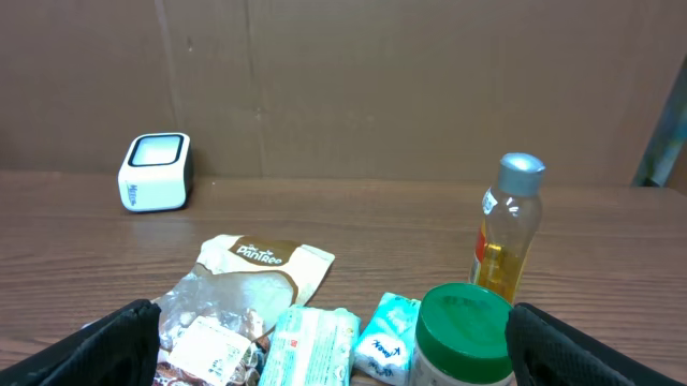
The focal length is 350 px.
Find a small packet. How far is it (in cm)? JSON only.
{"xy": [316, 332], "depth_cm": 28.1}
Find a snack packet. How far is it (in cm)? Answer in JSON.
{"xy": [256, 275], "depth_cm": 35.8}
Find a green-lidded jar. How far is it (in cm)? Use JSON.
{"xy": [462, 358], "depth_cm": 20.2}
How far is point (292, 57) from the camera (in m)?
0.555
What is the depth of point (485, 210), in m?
0.282
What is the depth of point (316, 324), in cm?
28.7
